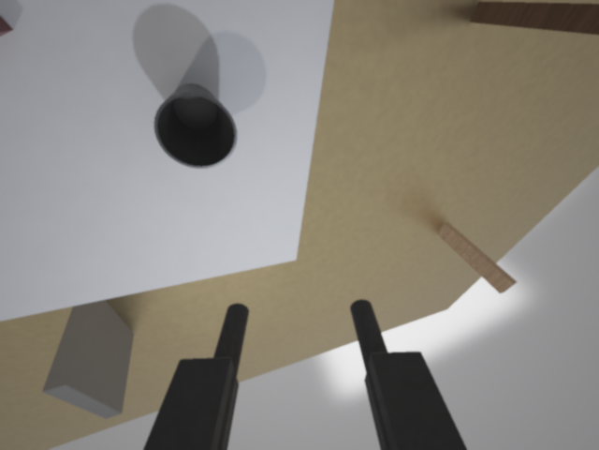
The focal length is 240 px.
i need the depth for the surface at (348, 197)
I need it in meters. 1.81 meters.
Range to the surface at (388, 103), in meters? 1.39 meters.
In this picture, how far from the camera is the cup seen at (195, 127), in meters? 0.33 meters.
Tell me the distance from the viewpoint to the surface at (319, 210). I need it in meters. 1.80 meters.
In three-dimensional space, how far apart are the surface at (429, 151) and the surface at (319, 210), in meters? 0.93 meters.
